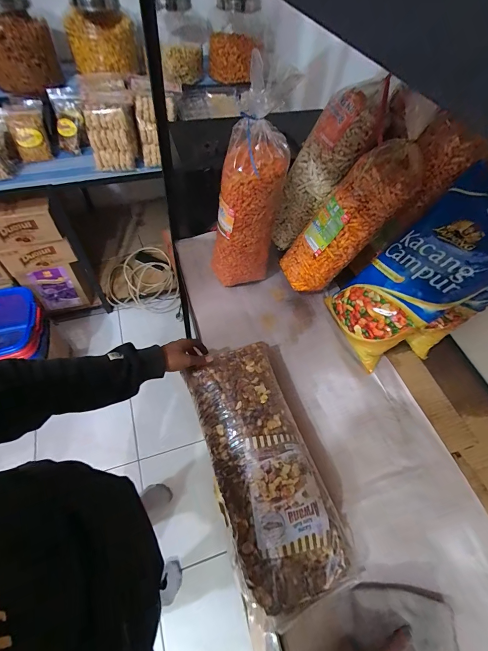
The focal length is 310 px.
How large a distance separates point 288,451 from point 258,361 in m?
0.187

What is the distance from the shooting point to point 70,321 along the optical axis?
5.576 feet

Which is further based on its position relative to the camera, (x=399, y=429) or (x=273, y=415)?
(x=399, y=429)

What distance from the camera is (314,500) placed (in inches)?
20.77

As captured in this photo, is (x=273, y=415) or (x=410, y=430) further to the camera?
(x=410, y=430)

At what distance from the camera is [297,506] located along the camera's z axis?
1.683ft

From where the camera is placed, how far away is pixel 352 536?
23.64 inches

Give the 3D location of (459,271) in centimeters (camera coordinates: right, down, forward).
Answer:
(41.7, -10.4, 61.5)

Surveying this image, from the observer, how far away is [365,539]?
0.601 m

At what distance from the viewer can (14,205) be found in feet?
3.592

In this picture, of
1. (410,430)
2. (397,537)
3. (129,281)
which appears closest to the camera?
(397,537)

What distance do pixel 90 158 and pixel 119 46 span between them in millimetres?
437

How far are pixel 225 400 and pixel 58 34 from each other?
1562 millimetres

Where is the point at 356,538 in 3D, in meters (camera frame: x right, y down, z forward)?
(0.207, 0.394, 0.600)

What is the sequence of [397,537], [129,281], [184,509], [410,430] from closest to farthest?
1. [397,537]
2. [410,430]
3. [184,509]
4. [129,281]

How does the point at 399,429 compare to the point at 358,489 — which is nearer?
the point at 358,489

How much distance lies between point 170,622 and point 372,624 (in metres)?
0.860

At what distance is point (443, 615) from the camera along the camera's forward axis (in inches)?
20.60

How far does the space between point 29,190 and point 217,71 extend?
3.168ft

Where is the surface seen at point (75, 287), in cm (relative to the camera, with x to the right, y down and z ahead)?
(-84.1, -18.8, 151.5)

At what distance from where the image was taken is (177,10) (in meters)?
1.192

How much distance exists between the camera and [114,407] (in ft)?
4.510

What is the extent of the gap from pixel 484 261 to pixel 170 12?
1449 millimetres
